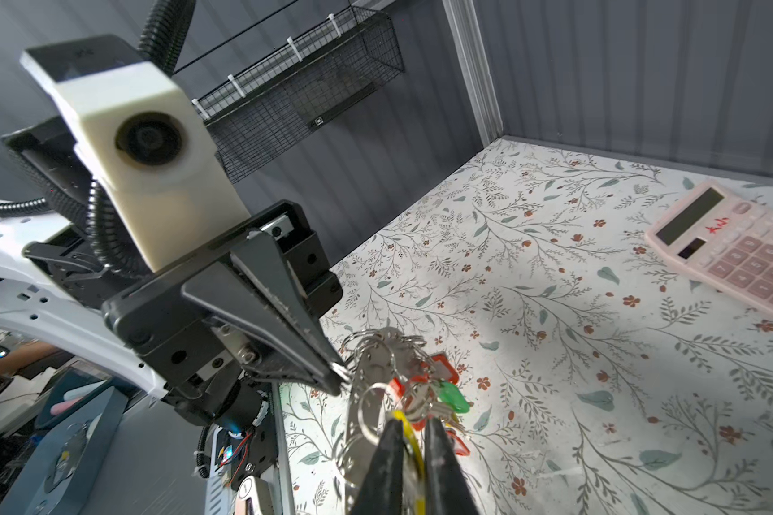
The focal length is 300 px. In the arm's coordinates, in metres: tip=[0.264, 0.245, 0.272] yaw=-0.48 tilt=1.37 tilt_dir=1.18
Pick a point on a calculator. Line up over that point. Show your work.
Calculator: at (769, 256)
Where the gripper would land: below the image
Offset right in the image ≈ 0.306 m
Offset up in the image ≈ 0.201 m
Image right, in the arm's axes = (cos(yaw), sin(yaw)) = (cos(-0.48), sin(-0.48)) = (0.887, -0.462)
Image up, in the arm's axes = (-sin(yaw), cos(yaw)) = (0.462, 0.887)
Move = offset right · image right + offset up · image up = 0.306 · (0.887, -0.462) + 0.201 · (0.462, 0.887) = (0.364, 0.037) m
Goal = tip + move = (0.264, 0.245) + (0.364, 0.037) = (0.628, 0.282) m
Length of the move = √(0.364² + 0.037²) = 0.366 m
Already lined up (within 0.02 m)? 0.366 ≥ 0.02, so no
